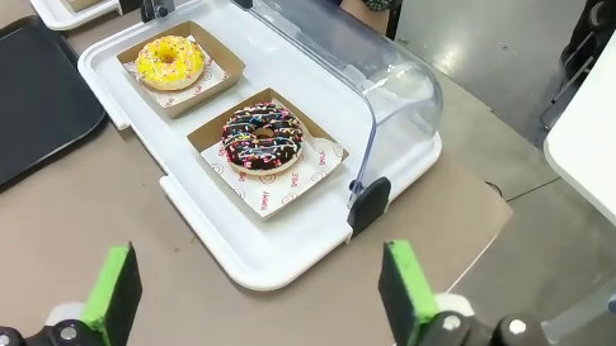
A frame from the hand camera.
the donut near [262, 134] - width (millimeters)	89
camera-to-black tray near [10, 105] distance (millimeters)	629
